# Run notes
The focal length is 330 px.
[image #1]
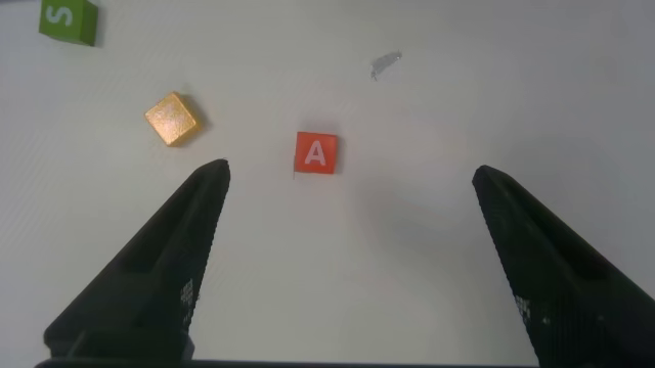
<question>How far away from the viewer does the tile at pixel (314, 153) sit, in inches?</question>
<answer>approx. 9.7 in</answer>
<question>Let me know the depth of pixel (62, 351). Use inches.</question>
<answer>approx. 2.4 in</answer>
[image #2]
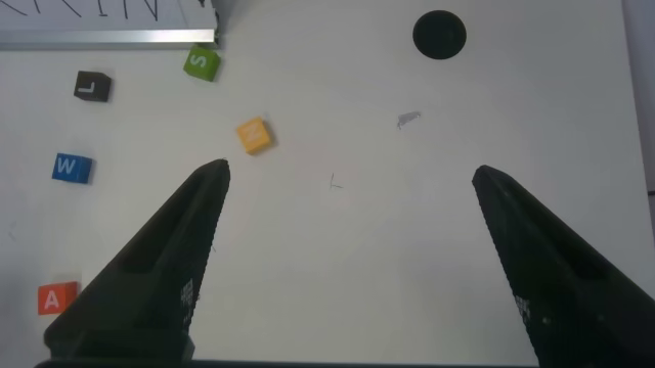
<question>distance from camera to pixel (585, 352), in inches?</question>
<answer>approx. 2.8 in</answer>
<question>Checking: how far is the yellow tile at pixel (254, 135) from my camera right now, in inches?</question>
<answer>approx. 13.8 in</answer>
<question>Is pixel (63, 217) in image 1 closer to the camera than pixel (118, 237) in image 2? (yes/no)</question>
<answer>yes</answer>
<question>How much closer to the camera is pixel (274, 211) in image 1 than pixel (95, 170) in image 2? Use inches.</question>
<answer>4.1 in</answer>
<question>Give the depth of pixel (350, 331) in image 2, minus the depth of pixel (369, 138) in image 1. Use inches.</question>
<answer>2.9 in</answer>
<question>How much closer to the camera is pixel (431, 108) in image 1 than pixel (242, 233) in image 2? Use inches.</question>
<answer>3.6 in</answer>
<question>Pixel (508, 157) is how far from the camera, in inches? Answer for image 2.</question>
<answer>approx. 13.8 in</answer>
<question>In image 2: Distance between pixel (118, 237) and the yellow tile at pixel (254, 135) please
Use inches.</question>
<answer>approx. 7.3 in</answer>
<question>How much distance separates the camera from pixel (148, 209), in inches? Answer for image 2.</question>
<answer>approx. 14.2 in</answer>
